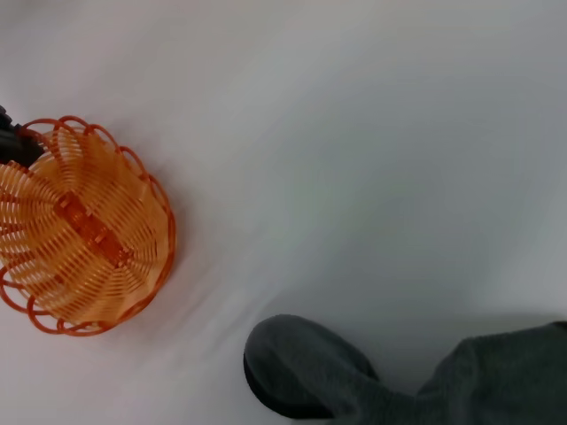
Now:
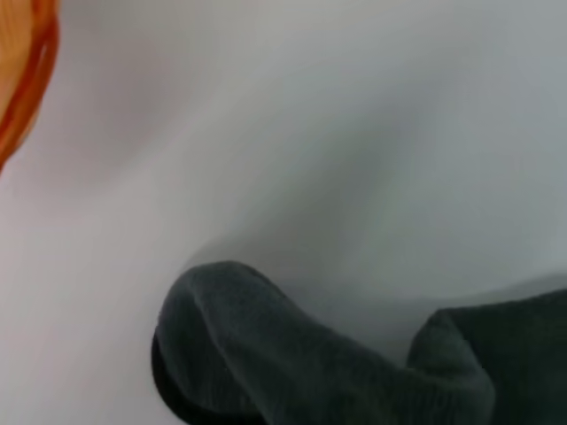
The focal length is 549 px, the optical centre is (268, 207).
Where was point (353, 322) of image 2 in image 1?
[369, 347]
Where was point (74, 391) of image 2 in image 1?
[190, 391]
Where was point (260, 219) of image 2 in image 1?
[304, 278]
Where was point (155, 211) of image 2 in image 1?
[236, 274]
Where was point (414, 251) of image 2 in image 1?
[410, 298]
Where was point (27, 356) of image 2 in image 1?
[159, 368]
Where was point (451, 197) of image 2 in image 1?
[435, 260]
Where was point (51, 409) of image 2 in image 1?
[176, 402]
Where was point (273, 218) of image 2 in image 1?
[313, 277]
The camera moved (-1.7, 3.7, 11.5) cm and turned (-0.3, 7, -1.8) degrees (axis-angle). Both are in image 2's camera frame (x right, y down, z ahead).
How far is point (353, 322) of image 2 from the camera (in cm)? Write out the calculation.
Same point in image 1: (369, 347)
Lens distortion: small
Corrected for the turn = (369, 347) rotated by (0.3, -7, 1.8) degrees = (296, 344)
Disparity in x = 296 − 353 = -57 px
Pixels from centre = 296 − 268 = 28 px
Depth = (focal length × move right − pixels from centre × move ahead) / disparity = (549 × (-1.7) − 28 × 11.5) / (-57) = (-933.3 − 322) / (-57) = -1255.3 / (-57) = 22.0 cm
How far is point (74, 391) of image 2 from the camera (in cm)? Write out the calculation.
Same point in image 1: (190, 391)
Lens distortion: small
Corrected for the turn = (190, 391) rotated by (0.3, -7, 1.8) degrees = (114, 389)
Disparity in x = 114 − 74 = 40 px
Pixels from centre = 114 − 268 = -154 px
Depth = (focal length × move right − pixels from centre × move ahead) / disparity = (549 × (-1.7) − (-154) × 11.5) / 40 = (-933.3 − (-1771)) / 40 = 837.7 / 40 = 20.9 cm
